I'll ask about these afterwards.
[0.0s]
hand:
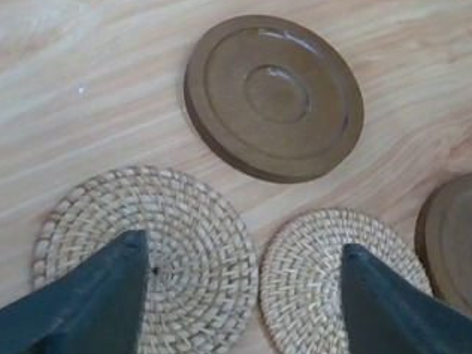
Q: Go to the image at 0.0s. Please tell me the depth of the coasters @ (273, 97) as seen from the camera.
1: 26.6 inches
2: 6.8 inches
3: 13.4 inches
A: 3
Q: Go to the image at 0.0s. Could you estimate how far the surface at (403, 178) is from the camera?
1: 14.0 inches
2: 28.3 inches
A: 1
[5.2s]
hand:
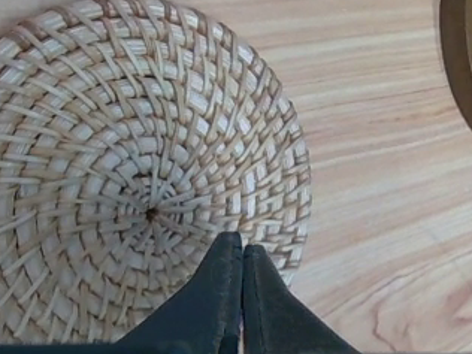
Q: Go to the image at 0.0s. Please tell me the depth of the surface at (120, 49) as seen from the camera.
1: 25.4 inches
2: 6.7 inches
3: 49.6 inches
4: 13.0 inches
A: 4
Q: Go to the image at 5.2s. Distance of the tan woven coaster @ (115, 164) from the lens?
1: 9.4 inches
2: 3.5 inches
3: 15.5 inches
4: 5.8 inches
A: 4
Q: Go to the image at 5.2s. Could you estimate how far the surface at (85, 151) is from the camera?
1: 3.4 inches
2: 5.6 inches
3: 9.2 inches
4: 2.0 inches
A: 2
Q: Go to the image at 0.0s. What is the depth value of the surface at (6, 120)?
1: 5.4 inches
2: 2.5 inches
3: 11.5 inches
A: 3
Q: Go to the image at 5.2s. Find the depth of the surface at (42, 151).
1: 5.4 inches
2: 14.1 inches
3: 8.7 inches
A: 1
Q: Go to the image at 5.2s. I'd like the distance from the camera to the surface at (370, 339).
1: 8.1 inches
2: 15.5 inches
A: 1
